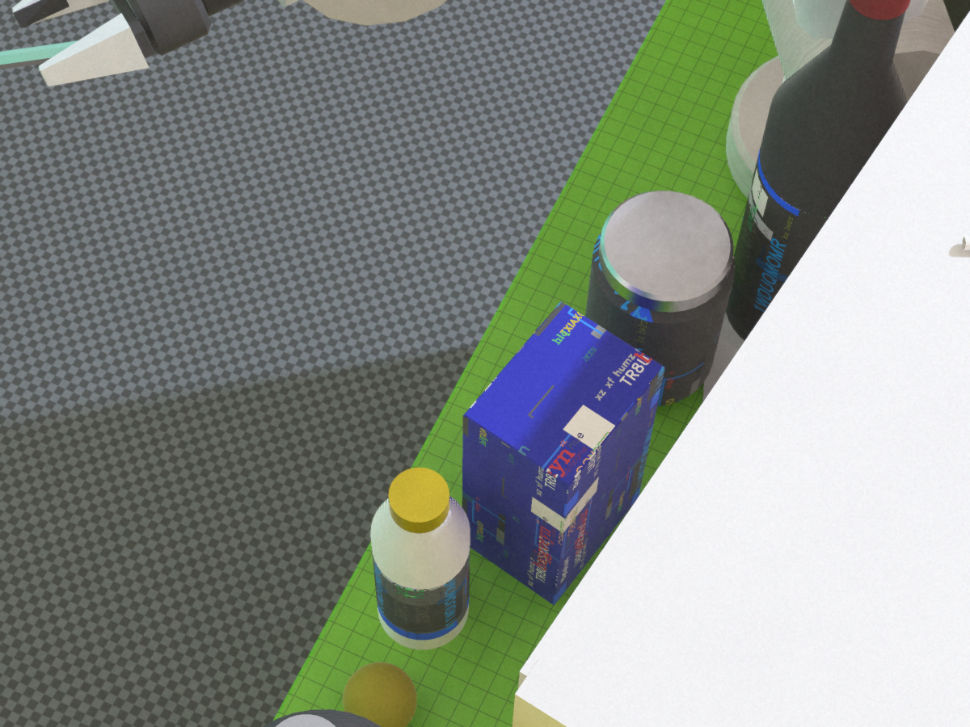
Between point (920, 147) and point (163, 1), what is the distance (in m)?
0.39

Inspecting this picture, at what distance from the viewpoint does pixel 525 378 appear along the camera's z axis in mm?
925

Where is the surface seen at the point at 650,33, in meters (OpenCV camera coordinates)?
(0.111, -0.223, 1.237)

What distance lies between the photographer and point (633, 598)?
0.71 meters

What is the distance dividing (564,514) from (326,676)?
0.590ft

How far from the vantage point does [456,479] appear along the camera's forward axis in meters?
1.07

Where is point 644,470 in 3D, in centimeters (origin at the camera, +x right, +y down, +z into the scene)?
(9.3, 6.3, 107.4)

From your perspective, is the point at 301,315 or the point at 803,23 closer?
the point at 803,23

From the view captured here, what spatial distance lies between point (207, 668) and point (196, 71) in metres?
0.72

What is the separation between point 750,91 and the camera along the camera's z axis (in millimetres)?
1169

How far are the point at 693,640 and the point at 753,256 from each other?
387mm

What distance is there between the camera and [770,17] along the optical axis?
1092 millimetres

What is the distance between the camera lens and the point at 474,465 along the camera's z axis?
0.95 m

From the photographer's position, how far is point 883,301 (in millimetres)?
783

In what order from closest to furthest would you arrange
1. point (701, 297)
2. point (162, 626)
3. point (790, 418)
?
point (790, 418) < point (701, 297) < point (162, 626)

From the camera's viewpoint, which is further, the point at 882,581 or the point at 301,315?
the point at 301,315

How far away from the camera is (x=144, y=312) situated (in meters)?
1.94

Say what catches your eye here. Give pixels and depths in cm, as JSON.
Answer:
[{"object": "box", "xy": [558, 450], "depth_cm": 90.6}, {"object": "jar", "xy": [664, 283], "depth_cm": 99.1}]
